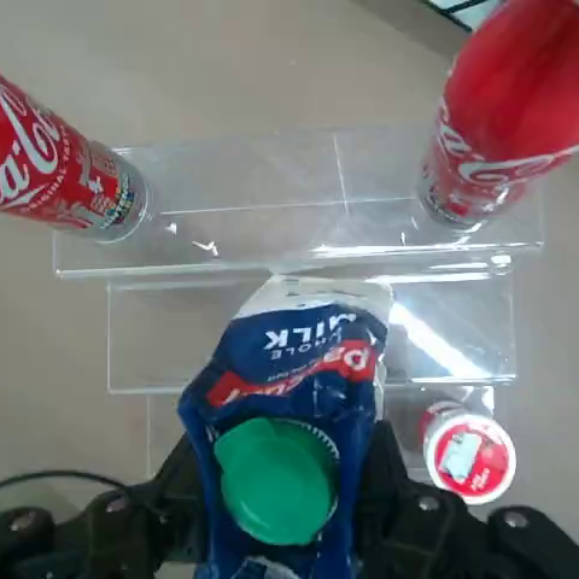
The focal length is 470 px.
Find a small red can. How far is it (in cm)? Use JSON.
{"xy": [466, 452], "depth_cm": 28.7}
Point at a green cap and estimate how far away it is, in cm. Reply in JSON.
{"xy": [276, 479], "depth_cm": 9.9}
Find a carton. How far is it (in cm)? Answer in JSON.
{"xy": [292, 410], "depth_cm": 10.3}
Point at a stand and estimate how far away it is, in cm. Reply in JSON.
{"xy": [305, 246], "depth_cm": 26.6}
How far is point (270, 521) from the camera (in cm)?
9.9
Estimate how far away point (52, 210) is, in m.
0.21
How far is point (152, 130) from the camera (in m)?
0.44
